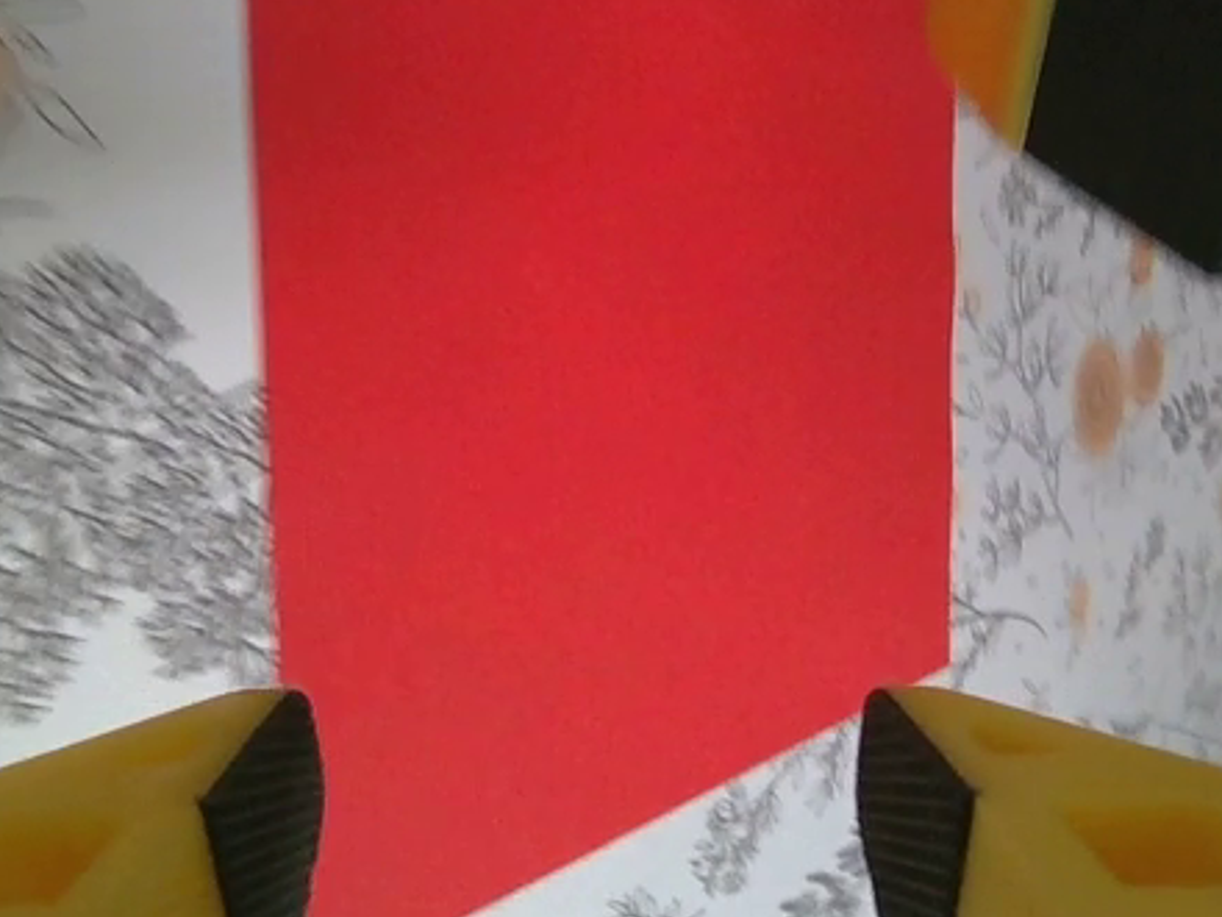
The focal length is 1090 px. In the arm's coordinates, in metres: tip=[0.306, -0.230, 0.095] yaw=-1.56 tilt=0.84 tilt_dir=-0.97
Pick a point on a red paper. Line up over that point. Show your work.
Red paper: at (604, 109)
Spot straight below the gripper: (199, 578)
Error right in the picture ≈ 0.079 m
Error up in the picture ≈ 0.074 m
Picture right, in the arm's axes = (cos(yaw), sin(yaw)) = (cos(-1.56), sin(-1.56)) = (0.011, -1.000)
Picture up, in the arm's axes = (-sin(yaw), cos(yaw)) = (1.000, 0.011)
Move = error right × picture right + error up × picture up = 0.079 × (0.011, -1.000) + 0.074 × (1.000, 0.011) = (0.075, -0.078) m
Goal = tip + move = (0.306, -0.230) + (0.075, -0.078) = (0.381, -0.308) m
Distance to move = √(0.075² + (-0.078)²) = 0.108 m
Lined up before moving (within 0.02 m)? 0.108 ≥ 0.02, so no
